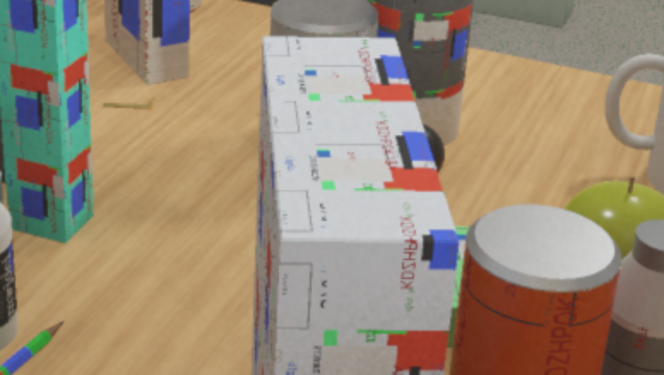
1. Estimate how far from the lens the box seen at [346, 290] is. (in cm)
About 42.8 centimetres
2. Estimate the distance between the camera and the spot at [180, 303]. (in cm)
About 75.9 centimetres
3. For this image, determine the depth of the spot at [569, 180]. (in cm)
About 91.5 centimetres
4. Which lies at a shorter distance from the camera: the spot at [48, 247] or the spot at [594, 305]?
The spot at [594, 305]
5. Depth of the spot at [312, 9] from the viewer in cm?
About 87.5 centimetres
